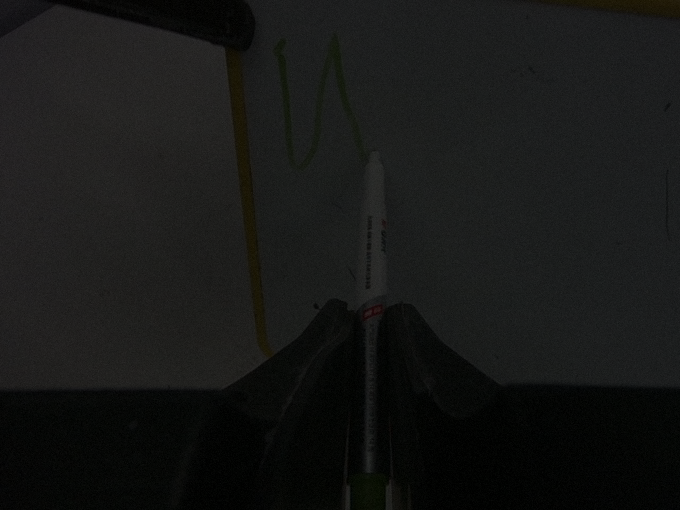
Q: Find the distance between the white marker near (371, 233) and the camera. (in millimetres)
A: 159 mm
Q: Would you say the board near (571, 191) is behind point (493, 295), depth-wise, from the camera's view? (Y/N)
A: N
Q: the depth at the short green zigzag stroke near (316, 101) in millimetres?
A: 181 mm
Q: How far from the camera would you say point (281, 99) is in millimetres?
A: 184 mm
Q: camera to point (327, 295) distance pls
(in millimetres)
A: 241 mm
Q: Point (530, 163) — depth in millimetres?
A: 177 mm
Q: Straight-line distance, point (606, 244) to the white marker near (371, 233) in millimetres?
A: 110 mm
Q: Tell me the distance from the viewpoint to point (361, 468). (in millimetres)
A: 104 mm
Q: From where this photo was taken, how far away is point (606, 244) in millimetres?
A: 191 mm
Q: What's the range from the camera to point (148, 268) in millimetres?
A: 339 mm
